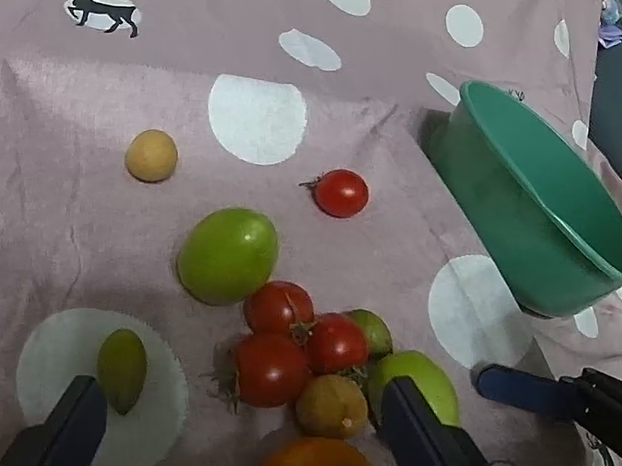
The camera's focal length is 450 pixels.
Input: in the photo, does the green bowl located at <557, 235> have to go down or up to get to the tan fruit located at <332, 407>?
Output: down
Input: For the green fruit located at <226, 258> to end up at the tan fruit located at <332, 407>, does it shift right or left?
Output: right
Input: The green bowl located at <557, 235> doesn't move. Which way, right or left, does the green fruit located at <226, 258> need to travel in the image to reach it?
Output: right
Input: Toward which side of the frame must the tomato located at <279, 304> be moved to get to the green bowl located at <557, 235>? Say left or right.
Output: right
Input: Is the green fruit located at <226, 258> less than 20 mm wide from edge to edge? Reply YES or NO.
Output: NO
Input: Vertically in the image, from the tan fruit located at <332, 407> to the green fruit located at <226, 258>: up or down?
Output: up
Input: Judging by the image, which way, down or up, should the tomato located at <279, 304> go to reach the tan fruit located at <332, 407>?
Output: down
